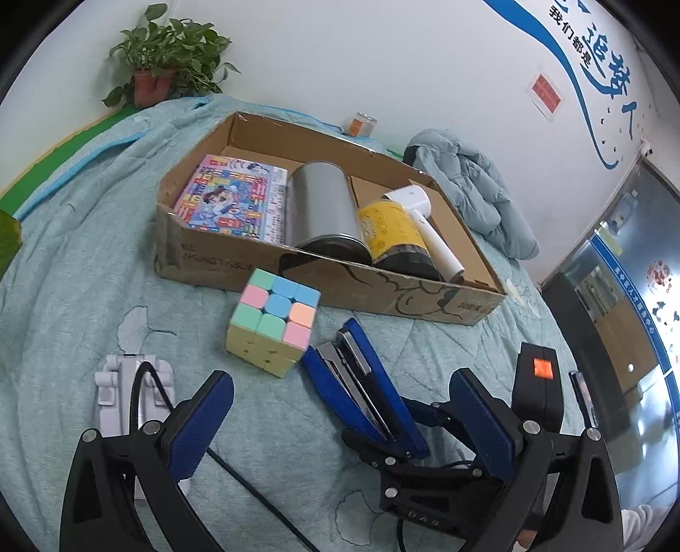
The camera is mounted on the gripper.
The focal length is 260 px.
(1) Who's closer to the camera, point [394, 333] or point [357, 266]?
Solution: point [357, 266]
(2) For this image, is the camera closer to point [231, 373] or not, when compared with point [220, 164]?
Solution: yes
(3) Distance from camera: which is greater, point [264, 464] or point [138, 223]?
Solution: point [138, 223]
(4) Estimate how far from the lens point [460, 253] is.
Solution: around 14.1 inches
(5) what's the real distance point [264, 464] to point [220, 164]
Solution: around 14.2 inches
